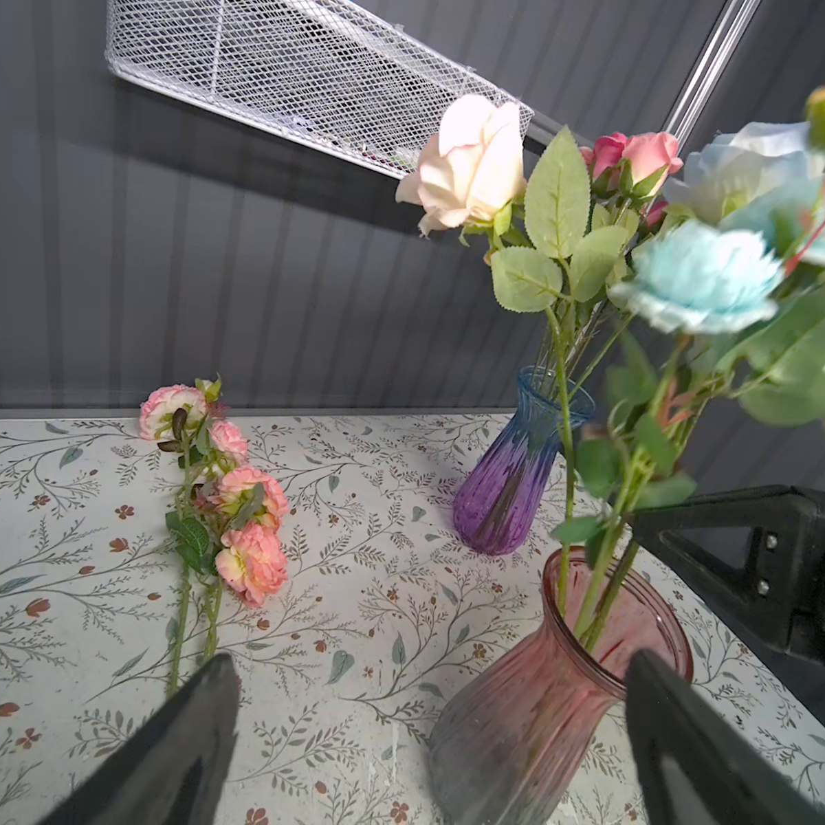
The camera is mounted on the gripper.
Operator: lateral offset of the pink vase seen at [527, 713] from the gripper fingers?
Robot: Roughly 65 mm right.
Operator: How far does the arm still need to advance before the fingertips are even with the pink vase seen at [527, 713]?
Robot: Approximately 124 mm.
